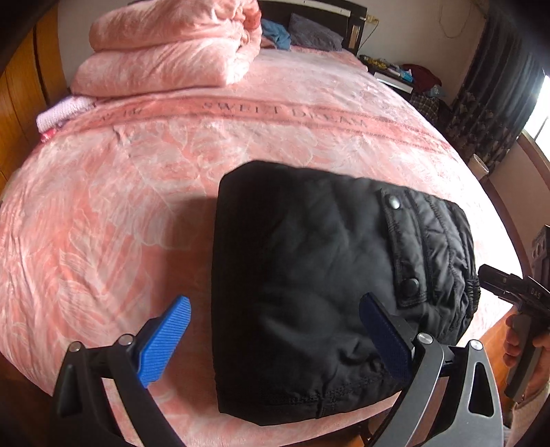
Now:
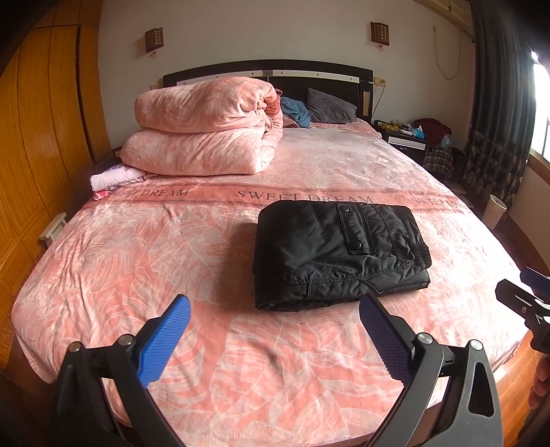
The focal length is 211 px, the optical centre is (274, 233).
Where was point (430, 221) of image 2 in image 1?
[430, 160]
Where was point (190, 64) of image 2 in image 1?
out of view
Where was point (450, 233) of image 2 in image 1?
[449, 178]
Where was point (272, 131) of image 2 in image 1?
[248, 46]
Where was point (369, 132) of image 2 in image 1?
[355, 63]
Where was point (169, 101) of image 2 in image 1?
[129, 16]
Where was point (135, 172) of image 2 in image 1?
[85, 100]
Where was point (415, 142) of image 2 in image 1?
[402, 84]
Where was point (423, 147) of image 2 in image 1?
[410, 90]
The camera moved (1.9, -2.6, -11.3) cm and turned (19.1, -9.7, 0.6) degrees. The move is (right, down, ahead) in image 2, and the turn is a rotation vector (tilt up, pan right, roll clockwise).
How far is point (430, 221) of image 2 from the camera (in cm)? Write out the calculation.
Same point in image 1: (430, 160)
Lens distortion: too large to triangulate
Depth ≈ 52.1 cm
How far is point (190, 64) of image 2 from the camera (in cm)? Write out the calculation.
Same point in image 1: out of view, so can't triangulate
Depth ≈ 134.5 cm
